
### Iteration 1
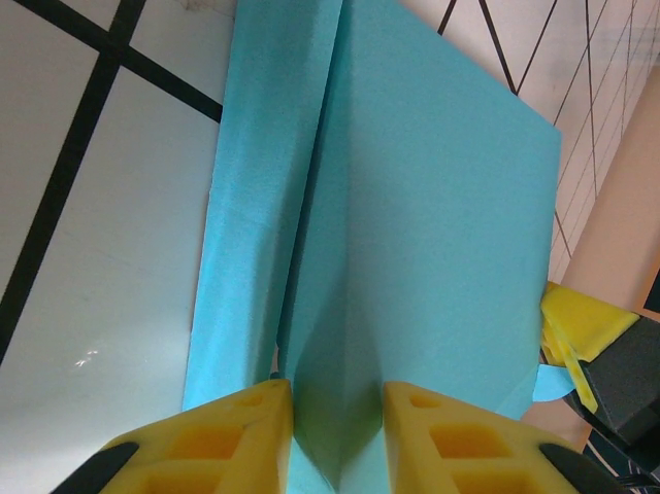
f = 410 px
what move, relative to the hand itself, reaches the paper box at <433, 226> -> Right by 3.0 cm, up by 2.3 cm and forward by 4.5 cm.

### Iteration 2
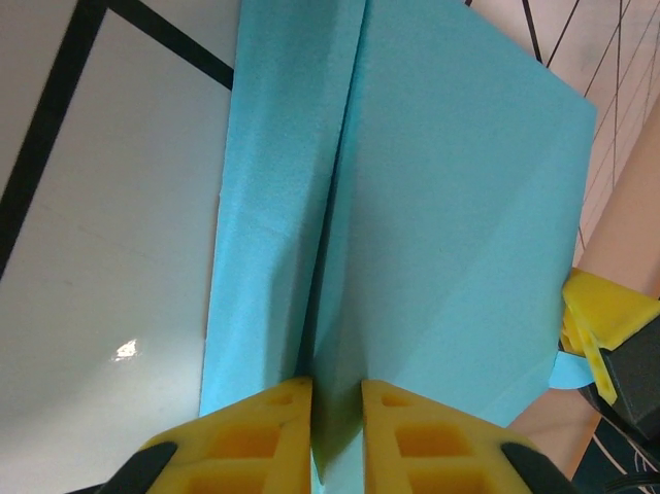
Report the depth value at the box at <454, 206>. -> Approx. 12.3 cm.
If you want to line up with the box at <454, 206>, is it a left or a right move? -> Right.

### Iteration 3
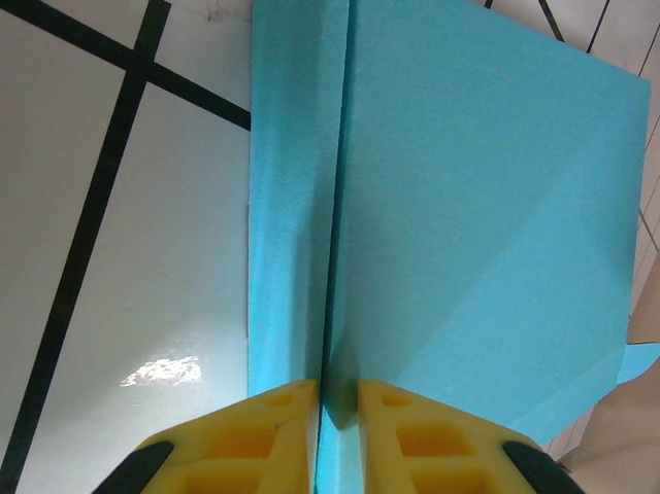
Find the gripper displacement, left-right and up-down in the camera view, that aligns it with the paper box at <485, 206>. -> Right by 4.9 cm and up by 2.6 cm.
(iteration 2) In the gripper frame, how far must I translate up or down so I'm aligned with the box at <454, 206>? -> Up by 2.9 cm.
